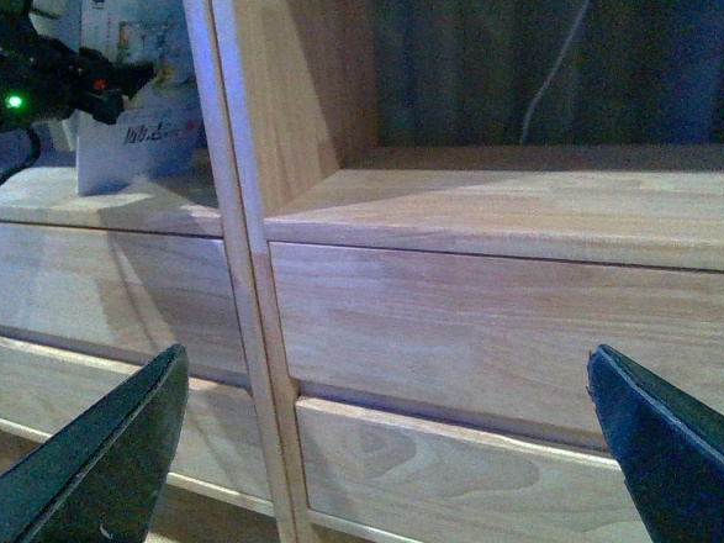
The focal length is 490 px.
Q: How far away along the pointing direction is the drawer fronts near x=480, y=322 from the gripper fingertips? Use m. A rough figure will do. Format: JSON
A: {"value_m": 0.20}
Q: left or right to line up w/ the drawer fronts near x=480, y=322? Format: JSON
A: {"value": "right"}
